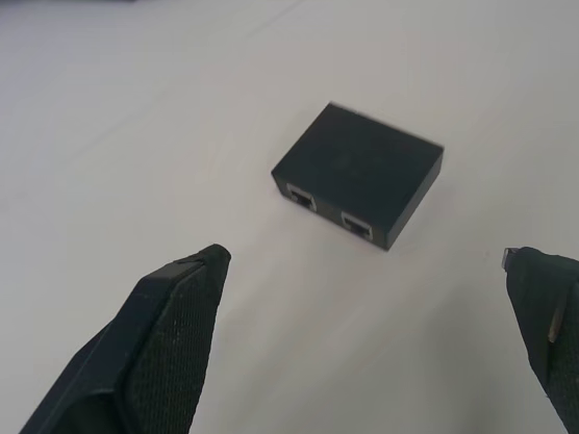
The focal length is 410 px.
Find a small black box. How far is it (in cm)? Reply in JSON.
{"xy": [355, 170], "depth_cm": 16.8}
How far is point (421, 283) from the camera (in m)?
0.157
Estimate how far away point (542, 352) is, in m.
0.081
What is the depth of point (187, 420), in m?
0.075
